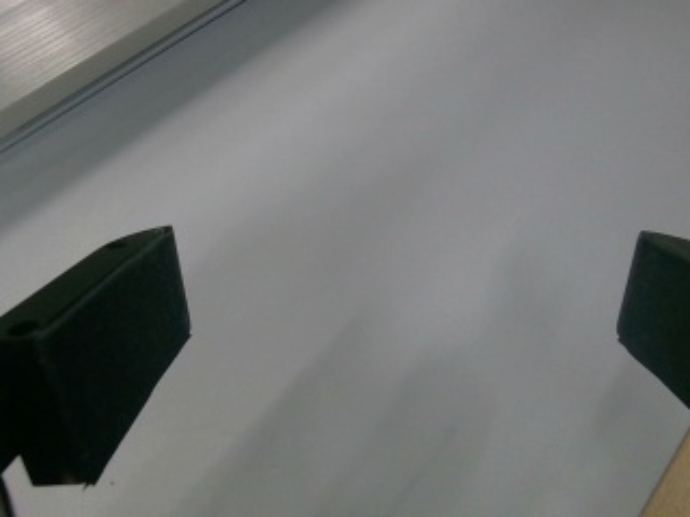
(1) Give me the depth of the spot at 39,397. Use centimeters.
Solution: about 6.5 centimeters
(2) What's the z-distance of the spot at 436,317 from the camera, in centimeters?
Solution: about 14.0 centimeters
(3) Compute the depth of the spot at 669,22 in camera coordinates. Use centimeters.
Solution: about 19.5 centimeters
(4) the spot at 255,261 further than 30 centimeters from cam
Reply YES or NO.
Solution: NO
